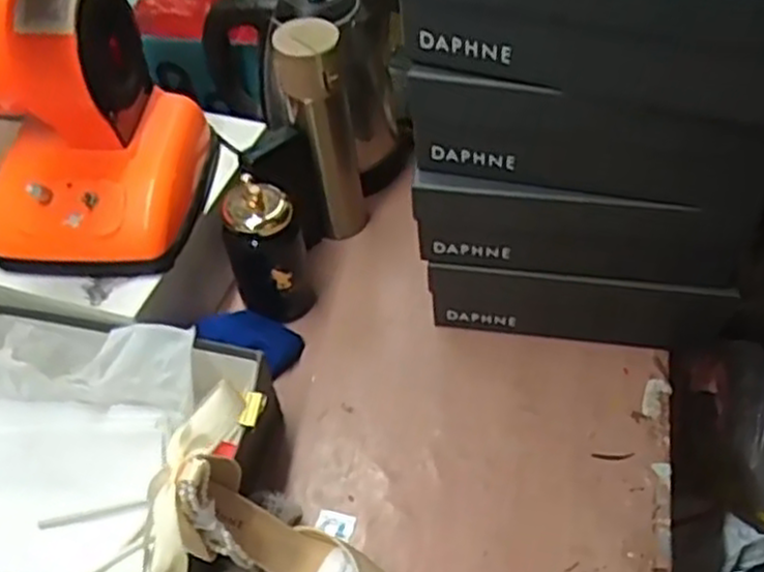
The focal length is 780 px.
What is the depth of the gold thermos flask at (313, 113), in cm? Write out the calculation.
Opposite edges: (300, 18), (337, 240)
Actual size ≈ 24.3 cm
Size in the image = √((337 − 300)² + (240 − 18)²) = 225 px
Distance from the camera = focal length × actual size / size in the image = 780 × 24.3 / 225 = 84.2 cm
